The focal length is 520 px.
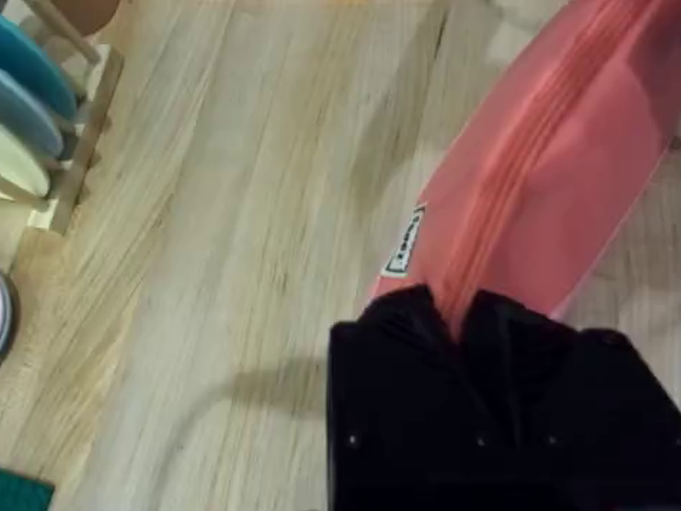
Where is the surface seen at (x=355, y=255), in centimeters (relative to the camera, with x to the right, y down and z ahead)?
(0.8, 0.0, 28.6)

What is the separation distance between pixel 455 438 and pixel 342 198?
8.09 inches

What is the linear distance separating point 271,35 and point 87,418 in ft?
0.838

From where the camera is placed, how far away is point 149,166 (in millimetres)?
319

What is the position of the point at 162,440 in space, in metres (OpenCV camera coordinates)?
(-0.094, 0.098, 0.271)

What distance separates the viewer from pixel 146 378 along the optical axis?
0.923 ft

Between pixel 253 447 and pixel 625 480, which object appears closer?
pixel 625 480

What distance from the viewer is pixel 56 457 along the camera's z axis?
27.6 centimetres

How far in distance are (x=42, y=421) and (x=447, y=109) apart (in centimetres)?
28.8

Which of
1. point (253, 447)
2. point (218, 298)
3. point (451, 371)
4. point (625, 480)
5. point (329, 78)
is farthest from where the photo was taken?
point (329, 78)

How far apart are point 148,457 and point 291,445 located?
0.254ft

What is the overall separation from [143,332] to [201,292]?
1.55 inches

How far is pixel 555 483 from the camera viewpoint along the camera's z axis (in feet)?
0.296

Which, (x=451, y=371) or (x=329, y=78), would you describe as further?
(x=329, y=78)

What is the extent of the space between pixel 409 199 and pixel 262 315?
0.103 meters

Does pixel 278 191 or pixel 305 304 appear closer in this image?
pixel 305 304

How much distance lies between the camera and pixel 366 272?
282 mm

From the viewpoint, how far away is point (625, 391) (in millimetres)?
120

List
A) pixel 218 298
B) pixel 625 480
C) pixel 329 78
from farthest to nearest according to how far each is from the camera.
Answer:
pixel 329 78, pixel 218 298, pixel 625 480

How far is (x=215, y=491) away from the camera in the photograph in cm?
26.1

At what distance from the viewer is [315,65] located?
0.323m

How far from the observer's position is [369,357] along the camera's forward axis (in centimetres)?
12.9

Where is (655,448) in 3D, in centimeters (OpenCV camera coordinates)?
(6.0, 3.7, 10.2)
